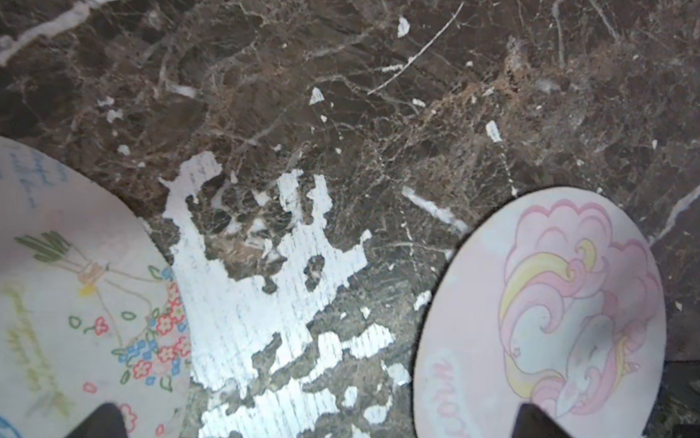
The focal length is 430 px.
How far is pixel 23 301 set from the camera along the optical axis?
0.143 metres

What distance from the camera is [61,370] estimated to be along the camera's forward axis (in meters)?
0.151

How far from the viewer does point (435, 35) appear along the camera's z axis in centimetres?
19.9

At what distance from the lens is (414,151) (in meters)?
0.202

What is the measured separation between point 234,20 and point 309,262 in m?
0.099

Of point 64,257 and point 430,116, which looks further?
point 430,116

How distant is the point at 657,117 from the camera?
268 mm

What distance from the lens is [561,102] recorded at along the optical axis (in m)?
0.235

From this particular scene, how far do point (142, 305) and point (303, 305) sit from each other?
0.065 m

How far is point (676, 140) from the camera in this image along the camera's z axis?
27.7cm

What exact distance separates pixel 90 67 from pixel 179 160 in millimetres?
44

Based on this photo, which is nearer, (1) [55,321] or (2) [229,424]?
(1) [55,321]

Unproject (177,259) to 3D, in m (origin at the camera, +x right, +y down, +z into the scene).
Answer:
(-0.068, 0.014, 0.165)

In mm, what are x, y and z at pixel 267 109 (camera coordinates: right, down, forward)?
(-35, -42, 172)

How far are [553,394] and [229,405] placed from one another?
0.591 feet

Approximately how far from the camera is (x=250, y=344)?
182 mm

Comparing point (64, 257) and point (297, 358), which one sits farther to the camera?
point (297, 358)

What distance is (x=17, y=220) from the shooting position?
0.139 metres

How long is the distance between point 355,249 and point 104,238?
0.335 feet

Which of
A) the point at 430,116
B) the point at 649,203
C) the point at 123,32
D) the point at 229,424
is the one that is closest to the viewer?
the point at 123,32

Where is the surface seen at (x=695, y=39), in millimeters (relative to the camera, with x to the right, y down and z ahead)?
(214, -105, 274)

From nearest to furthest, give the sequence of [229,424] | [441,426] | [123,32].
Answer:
[123,32]
[229,424]
[441,426]

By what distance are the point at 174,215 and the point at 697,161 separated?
31.6cm
